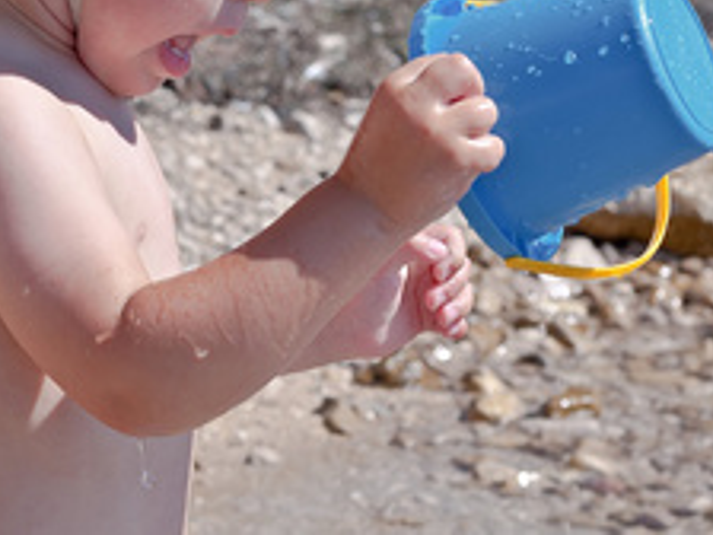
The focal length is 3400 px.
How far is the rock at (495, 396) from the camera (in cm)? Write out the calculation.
Edge pixels: (466, 409), (525, 409)
Physical size ≈ 4.4 cm
Size in the image = 525 − 466 = 59 px
Depth = focal length × physical size / size in the image = 3400 × 4.4 / 59 = 253.6 cm
